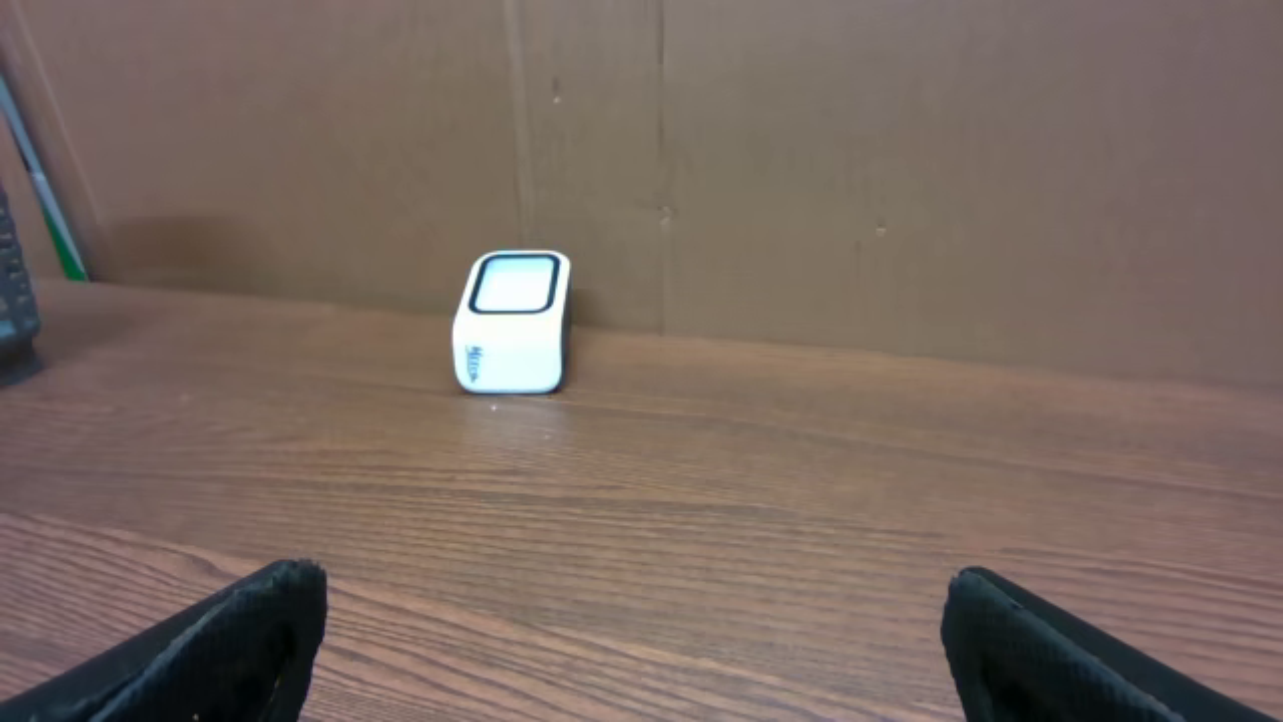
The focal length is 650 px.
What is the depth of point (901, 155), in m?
0.537
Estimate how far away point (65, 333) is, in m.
0.692
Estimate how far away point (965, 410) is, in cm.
50.7
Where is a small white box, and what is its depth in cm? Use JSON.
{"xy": [514, 303], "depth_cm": 54.7}
